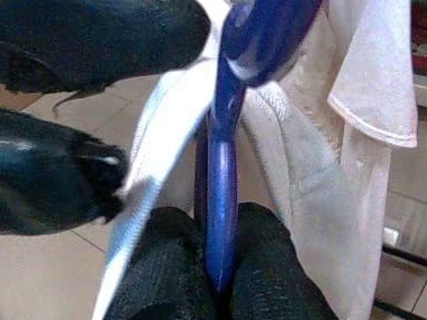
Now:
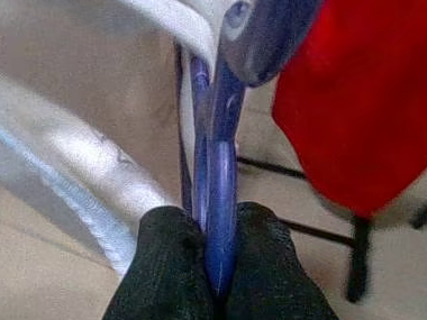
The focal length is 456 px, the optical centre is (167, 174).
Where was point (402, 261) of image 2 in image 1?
out of view
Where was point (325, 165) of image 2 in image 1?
out of view
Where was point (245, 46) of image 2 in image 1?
on the gripper
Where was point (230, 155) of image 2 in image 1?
on the gripper
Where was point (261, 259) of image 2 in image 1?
on the gripper
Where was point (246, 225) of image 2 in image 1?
on the gripper
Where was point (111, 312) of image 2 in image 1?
on the gripper
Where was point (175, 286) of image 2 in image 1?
on the gripper
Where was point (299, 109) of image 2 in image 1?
out of view
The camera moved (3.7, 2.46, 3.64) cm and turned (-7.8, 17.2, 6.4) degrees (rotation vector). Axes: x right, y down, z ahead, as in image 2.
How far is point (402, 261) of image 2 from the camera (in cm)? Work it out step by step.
Match in image 1: out of view, so can't triangulate
Depth by eye ≈ 92.4 cm
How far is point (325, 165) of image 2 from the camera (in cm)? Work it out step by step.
Match in image 1: out of view, so can't triangulate
Depth by eye ≈ 84.6 cm
